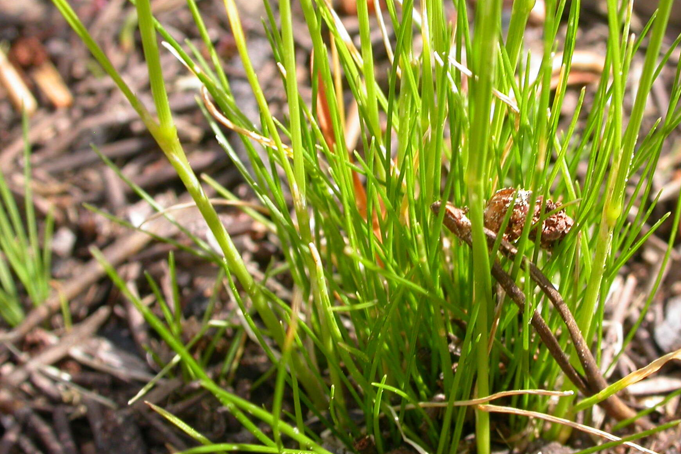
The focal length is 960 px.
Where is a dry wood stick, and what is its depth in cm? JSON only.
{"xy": [537, 321], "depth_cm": 10.0}
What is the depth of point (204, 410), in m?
0.132
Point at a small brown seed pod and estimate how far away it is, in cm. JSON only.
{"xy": [520, 216], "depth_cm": 9.9}
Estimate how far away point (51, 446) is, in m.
0.133
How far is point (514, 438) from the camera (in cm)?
11.9
